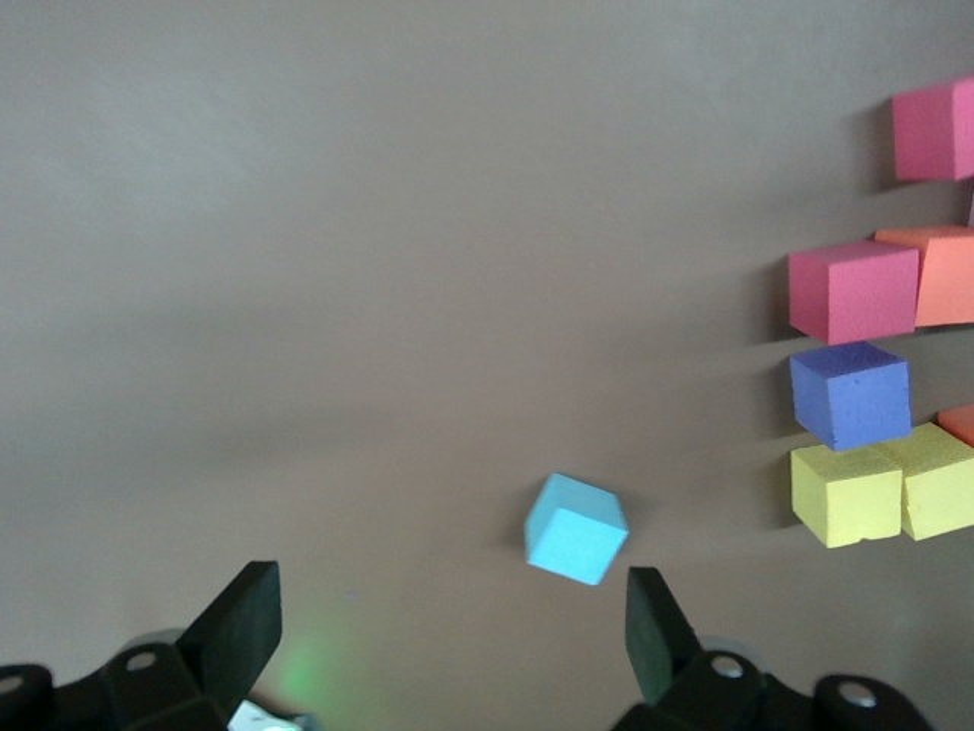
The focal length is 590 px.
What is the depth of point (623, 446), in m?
0.515
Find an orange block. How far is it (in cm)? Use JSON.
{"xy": [945, 297], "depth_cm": 41.0}
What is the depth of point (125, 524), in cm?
54.4
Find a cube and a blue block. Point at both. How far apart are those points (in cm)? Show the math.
Cube: pixel (849, 290), depth: about 40.8 cm
Blue block: pixel (576, 532), depth: about 47.5 cm
Offset across the image: about 26.0 cm
Depth offset = 47.5 - 40.8 = 6.7 cm
Distance = sqrt(offset across the image^2 + depth offset^2) = sqrt(26.0^2 + 6.7^2) = 26.8 cm
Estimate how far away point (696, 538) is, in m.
0.547
